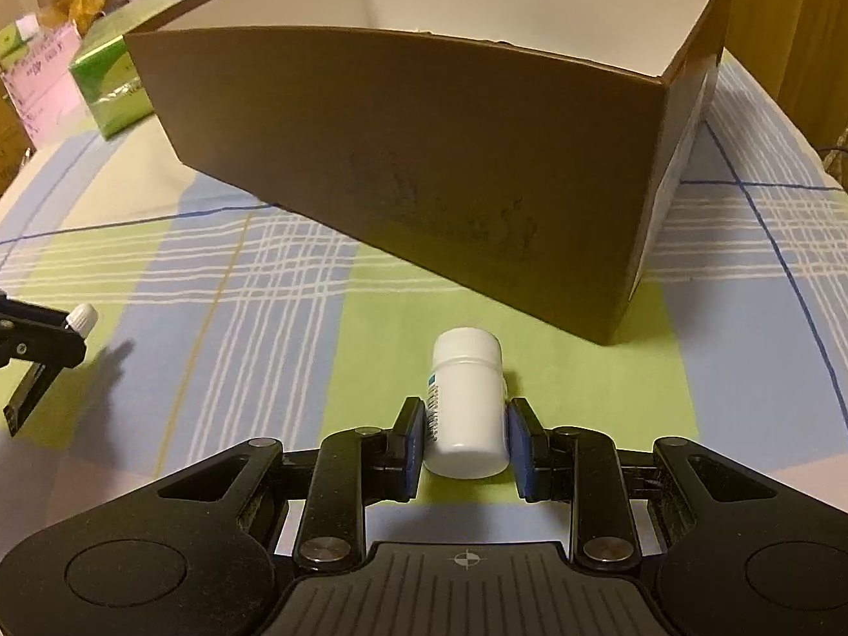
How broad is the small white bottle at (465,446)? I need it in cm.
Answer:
The width of the small white bottle at (465,446) is 2.2 centimetres.
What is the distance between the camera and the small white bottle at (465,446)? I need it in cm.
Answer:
The small white bottle at (465,446) is at a depth of 12.0 centimetres.
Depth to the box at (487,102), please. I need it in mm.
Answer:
In this image, the depth of the box at (487,102) is roughly 138 millimetres.
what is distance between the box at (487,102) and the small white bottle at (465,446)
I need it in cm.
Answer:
The straight-line distance between the box at (487,102) and the small white bottle at (465,446) is 9.9 centimetres.
